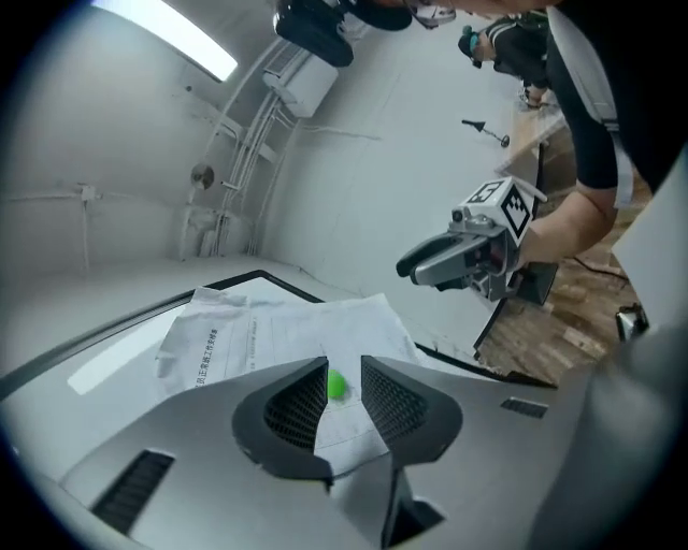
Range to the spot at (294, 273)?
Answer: Around 179 centimeters.
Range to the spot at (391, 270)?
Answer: Around 166 centimeters.
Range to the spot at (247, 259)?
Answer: Around 166 centimeters.
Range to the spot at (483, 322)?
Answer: Around 146 centimeters.
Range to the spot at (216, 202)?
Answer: Around 122 centimeters.
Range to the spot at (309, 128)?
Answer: Around 160 centimeters.
